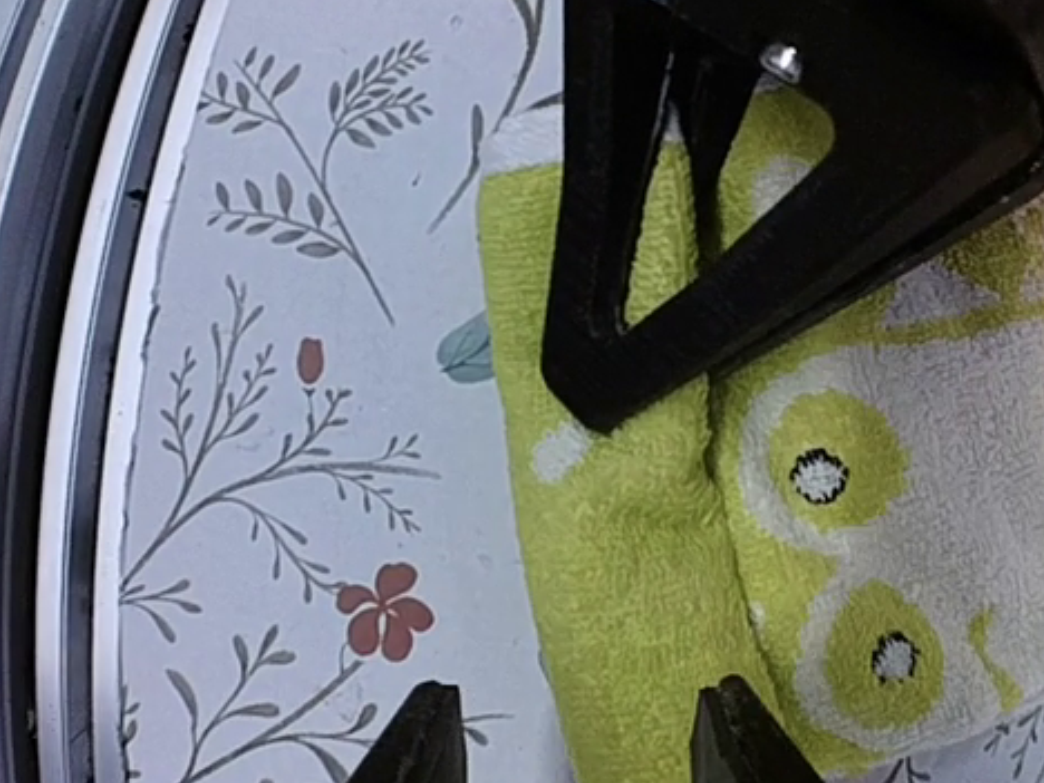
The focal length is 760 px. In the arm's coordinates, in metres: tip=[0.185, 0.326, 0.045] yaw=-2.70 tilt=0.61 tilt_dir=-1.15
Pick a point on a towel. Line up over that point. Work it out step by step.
Towel: at (953, 505)
Where the gripper would land: (576, 687)
Error right in the image ≈ 0.068 m
Error up in the image ≈ 0.022 m
Image right, in the arm's axes = (cos(yaw), sin(yaw)) = (cos(-2.70), sin(-2.70)) = (-0.904, -0.427)
Image up, in the arm's axes = (-sin(yaw), cos(yaw)) = (0.427, -0.904)
Move = error right × image right + error up × image up = 0.068 × (-0.904, -0.427) + 0.022 × (0.427, -0.904) = (-0.052, -0.049) m
Target = tip + move = (0.185, 0.326) + (-0.052, -0.049) = (0.133, 0.277) m
Length of the move = √((-0.052)² + (-0.049)²) = 0.071 m
Lined up already (within 0.02 m)? 0.071 ≥ 0.02, so no
